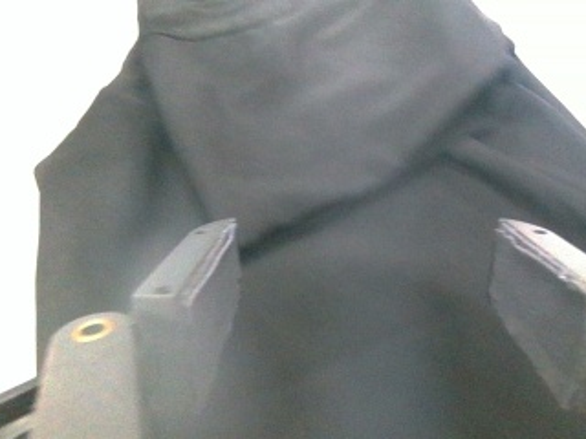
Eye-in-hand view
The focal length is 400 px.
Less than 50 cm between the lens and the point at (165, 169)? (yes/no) Yes.
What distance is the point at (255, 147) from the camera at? 18.6 cm.
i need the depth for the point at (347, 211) 16.4 cm.
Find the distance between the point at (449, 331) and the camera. 12.5 cm.
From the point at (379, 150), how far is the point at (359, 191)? 2.3 cm.
